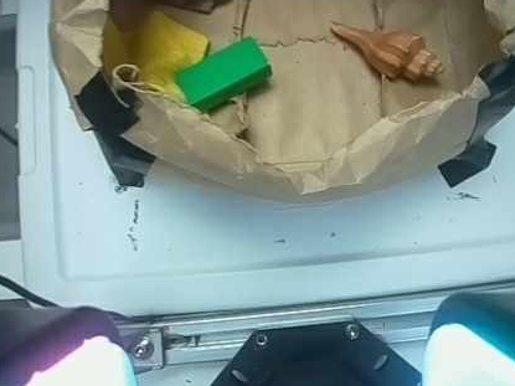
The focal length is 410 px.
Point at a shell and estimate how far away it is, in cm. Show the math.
Pixel: (392, 51)
Endpoints: (383, 76), (389, 32)
Size in the image = sqrt((389 - 383)^2 + (76 - 32)^2) = 44 px
Actual size ≈ 3.0 cm
Depth = focal length * actual size / size in the image = 410 * 3.0 / 44 = 28.0 cm
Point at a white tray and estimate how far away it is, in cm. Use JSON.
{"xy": [319, 245], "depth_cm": 29.1}
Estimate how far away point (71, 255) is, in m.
0.296
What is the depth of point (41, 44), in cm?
31.2
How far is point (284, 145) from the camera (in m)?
0.295
